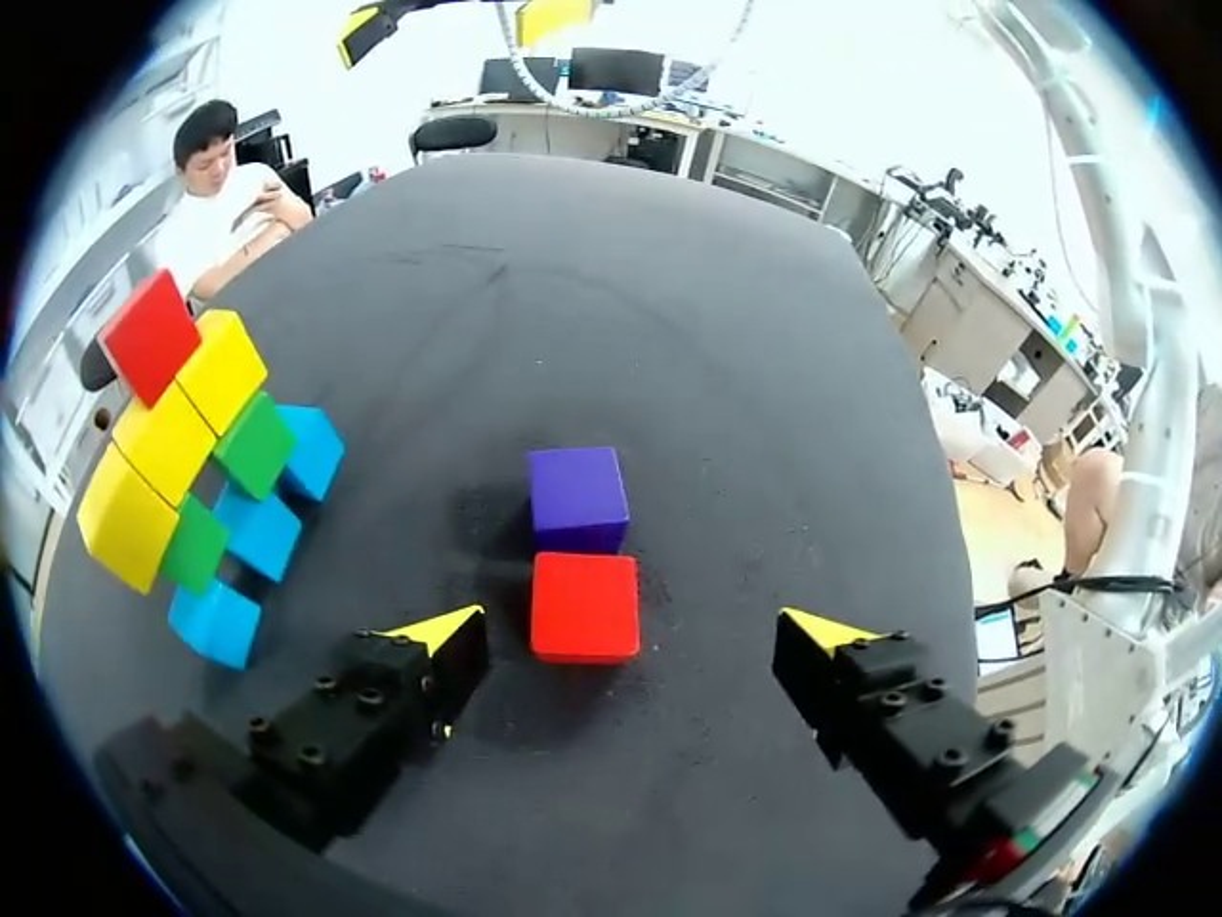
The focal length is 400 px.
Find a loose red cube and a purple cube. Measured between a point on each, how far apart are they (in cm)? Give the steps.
Loose red cube: pixel (587, 604), depth ≈ 11.1 cm
Purple cube: pixel (577, 497), depth ≈ 12.9 cm
Gap in the image plane ≈ 3.0 cm
Depth gap = 12.9 - 11.1 = 1.8 cm
Distance = √(gap in the image plane² + depth gap²) = √(3.0² + 1.8²) = 3.5 cm
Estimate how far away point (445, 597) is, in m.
0.131
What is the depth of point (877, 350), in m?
0.283
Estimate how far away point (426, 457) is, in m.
0.163
